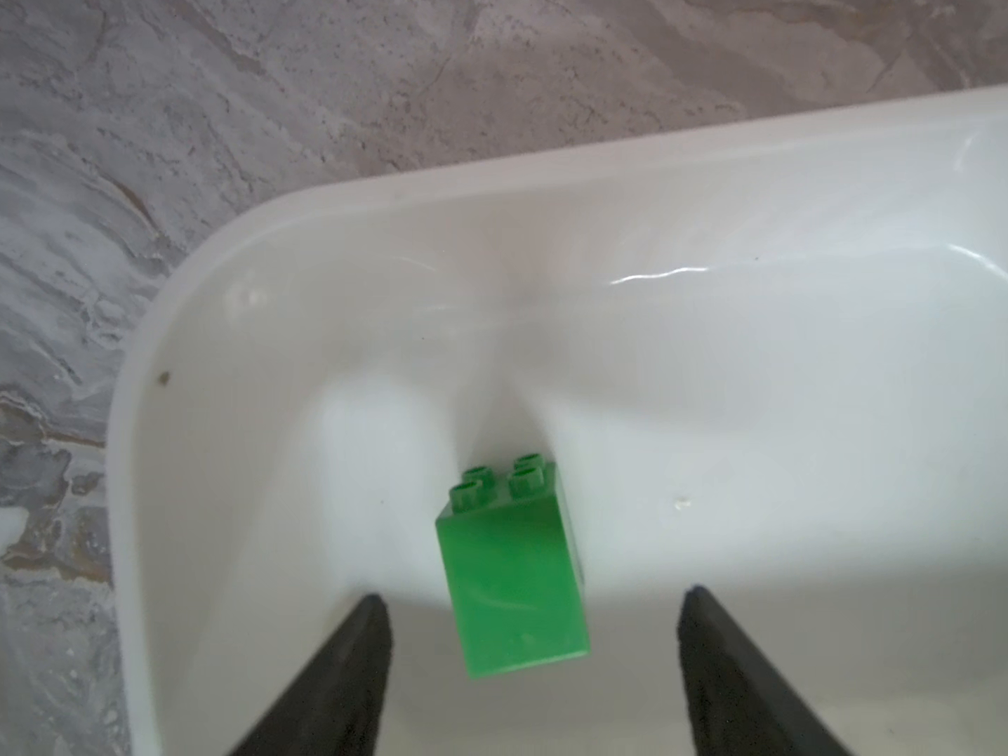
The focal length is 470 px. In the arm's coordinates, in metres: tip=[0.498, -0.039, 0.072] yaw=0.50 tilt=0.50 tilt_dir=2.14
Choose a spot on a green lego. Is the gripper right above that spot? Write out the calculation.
Green lego: pixel (502, 526)
Where the gripper would land: (531, 571)
Offset right in the image: about -0.008 m
Offset up in the image: about 0.011 m
Image right, in the arm's axes = (cos(yaw), sin(yaw)) = (cos(0.50), sin(0.50)) = (0.878, 0.479)
Image up, in the arm's axes = (-sin(yaw), cos(yaw)) = (-0.479, 0.878)
Move = offset right * image right + offset up * image up = -0.008 * (0.878, 0.479) + 0.011 * (-0.479, 0.878) = (-0.012, 0.006) m
Goal = tip + move = (0.498, -0.039) + (-0.012, 0.006) = (0.486, -0.033) m
Length of the move = sqrt((-0.012)^2 + 0.006^2) = 0.013 m
Lined up (within 0.02 m)? 0.013 < 0.02, so yes
